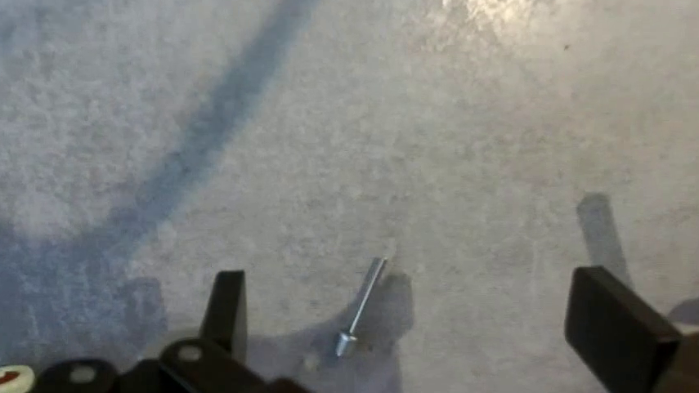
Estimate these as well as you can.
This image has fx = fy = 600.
point 464,3 depth (from camera): 8.3 inches
distance from camera to point 100,199: 7.5 inches
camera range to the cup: no cup in view
small thin metal pin pixel: 363,304
